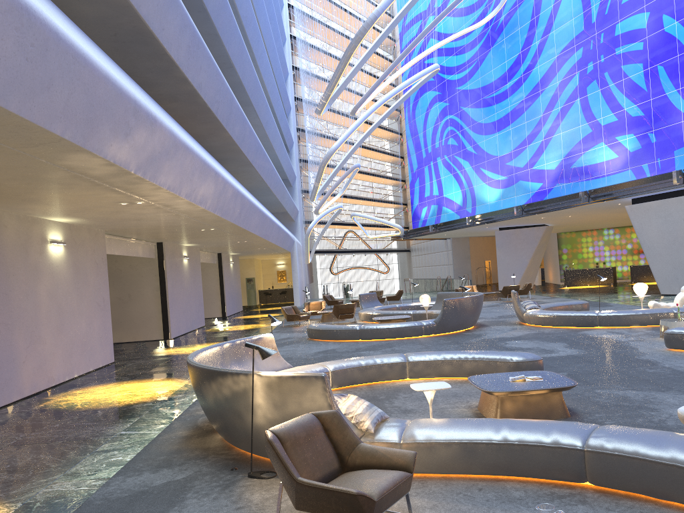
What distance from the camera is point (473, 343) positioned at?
556 inches

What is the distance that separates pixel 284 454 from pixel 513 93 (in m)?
32.6

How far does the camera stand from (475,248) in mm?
52079

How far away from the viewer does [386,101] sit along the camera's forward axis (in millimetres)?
29868

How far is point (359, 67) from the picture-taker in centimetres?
2494

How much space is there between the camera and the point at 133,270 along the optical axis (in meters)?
20.8

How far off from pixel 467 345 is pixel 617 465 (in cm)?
920

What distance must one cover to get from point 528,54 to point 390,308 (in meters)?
17.0

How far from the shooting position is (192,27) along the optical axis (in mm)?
11047

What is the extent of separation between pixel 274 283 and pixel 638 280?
87.3 feet

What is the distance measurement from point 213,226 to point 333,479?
12836mm

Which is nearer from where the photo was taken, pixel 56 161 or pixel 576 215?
pixel 56 161

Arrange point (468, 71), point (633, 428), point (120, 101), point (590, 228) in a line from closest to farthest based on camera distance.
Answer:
point (633, 428) < point (120, 101) < point (468, 71) < point (590, 228)

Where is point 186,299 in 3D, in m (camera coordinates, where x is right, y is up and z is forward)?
(-6.11, -0.90, 23.30)

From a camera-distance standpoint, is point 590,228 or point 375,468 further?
point 590,228

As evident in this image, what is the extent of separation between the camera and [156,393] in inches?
415

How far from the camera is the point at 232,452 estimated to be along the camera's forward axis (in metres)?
6.51

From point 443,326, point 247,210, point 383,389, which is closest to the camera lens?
point 383,389

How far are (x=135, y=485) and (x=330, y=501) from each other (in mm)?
2567

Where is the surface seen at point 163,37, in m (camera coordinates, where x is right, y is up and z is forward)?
(-3.02, 4.05, 10.03)

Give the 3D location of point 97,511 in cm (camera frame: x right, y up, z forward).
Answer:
(-208, -201, 505)

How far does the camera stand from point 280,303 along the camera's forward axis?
4356 cm
